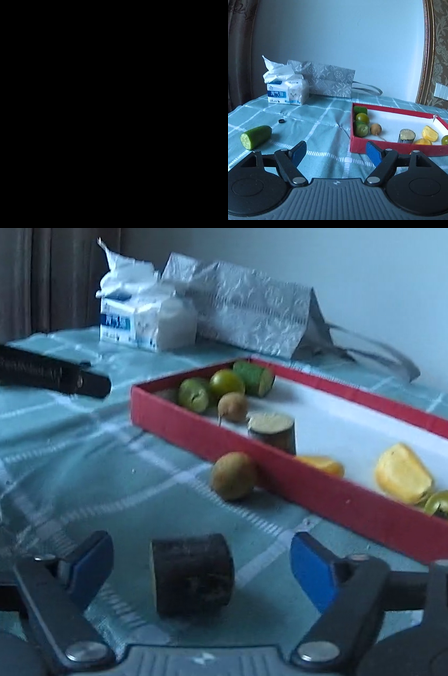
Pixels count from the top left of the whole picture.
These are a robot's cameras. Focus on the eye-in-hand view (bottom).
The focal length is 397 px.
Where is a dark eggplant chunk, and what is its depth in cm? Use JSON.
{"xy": [193, 575], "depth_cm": 15.8}
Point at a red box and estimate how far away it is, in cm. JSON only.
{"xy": [328, 494], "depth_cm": 23.4}
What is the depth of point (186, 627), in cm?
16.4
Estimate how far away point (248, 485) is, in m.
0.251
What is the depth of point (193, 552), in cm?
16.3
